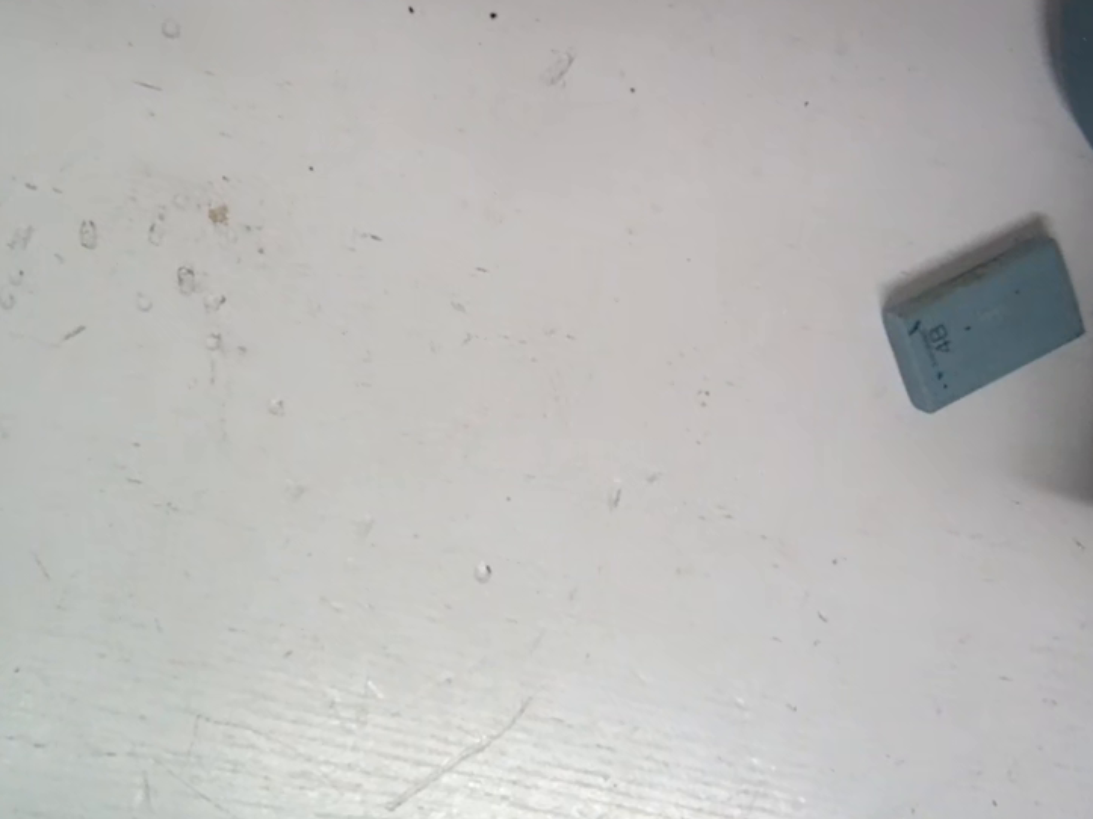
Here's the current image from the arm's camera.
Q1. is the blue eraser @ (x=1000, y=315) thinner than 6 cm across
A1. yes

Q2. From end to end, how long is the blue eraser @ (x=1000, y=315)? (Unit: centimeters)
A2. 4.7

